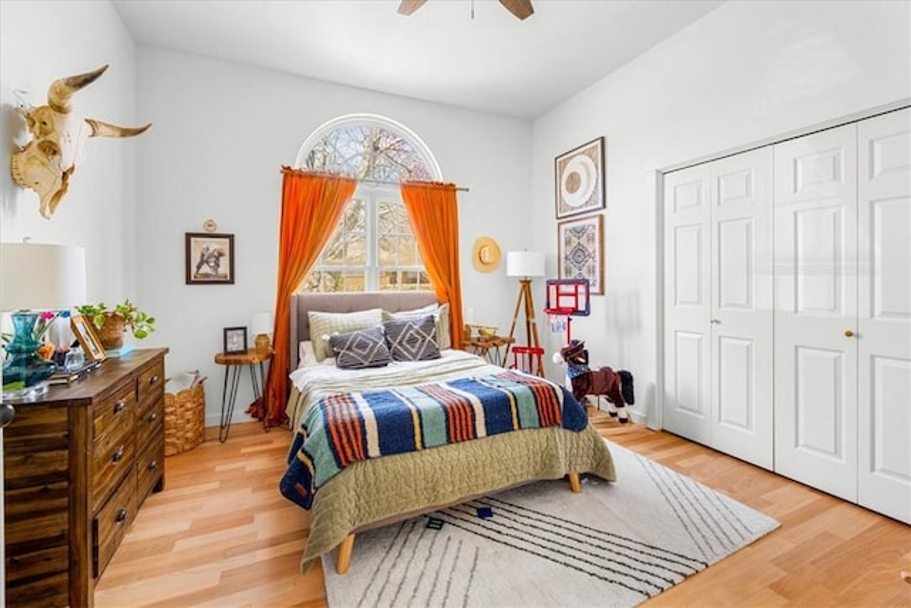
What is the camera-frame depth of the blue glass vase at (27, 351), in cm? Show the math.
Edges: (28, 311), (28, 387)
Actual size across the line of sight: about 29.8 cm
Apparent size = 387 - 311 = 76 px
Focal length: about 420 px
Distance = focal length * actual size / apparent size = 420 * 29.8 / 76 = 164.7 cm
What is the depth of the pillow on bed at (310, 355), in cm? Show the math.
Edges: (298, 358), (333, 358)
Actual size across the line of sight: about 29.2 cm
Apparent size = 333 - 298 = 35 px
Distance = focal length * actual size / apparent size = 420 * 29.2 / 35 = 350.4 cm
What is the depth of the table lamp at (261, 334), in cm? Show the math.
Edges: (262, 311), (261, 352)
Actual size across the line of sight: about 34.5 cm
Apparent size = sqrt((262 - 261)^2 + (352 - 311)^2) = 41 px
Distance = focal length * actual size / apparent size = 420 * 34.5 / 41 = 353.4 cm
